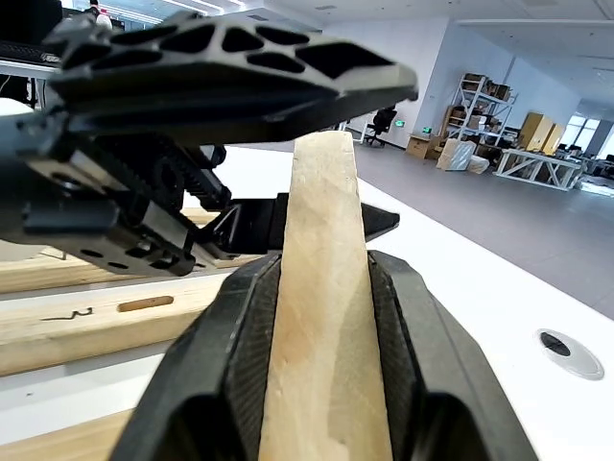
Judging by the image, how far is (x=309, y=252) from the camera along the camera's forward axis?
99 mm

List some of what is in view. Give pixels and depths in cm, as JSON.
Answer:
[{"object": "short wooden crossbar", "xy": [325, 288], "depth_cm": 8.9}]

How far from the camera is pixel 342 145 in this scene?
5.44 inches

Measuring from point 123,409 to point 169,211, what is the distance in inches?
4.63

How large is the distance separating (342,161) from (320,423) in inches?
3.84

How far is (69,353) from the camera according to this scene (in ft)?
0.548

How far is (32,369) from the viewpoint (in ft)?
0.532

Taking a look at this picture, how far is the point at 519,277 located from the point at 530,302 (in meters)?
0.059

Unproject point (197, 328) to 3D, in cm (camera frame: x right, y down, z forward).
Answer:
(-2.5, 1.8, 6.2)

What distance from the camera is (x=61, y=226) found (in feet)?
0.278

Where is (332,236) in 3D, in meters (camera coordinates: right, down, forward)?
(0.005, -0.003, 0.101)

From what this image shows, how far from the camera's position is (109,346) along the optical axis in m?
0.173

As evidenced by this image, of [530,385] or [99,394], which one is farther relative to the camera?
[530,385]

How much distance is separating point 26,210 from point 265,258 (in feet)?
0.242

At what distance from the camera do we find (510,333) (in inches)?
10.88

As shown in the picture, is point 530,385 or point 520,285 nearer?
point 530,385

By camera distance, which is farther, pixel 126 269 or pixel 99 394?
pixel 99 394

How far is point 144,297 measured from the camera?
7.74 inches
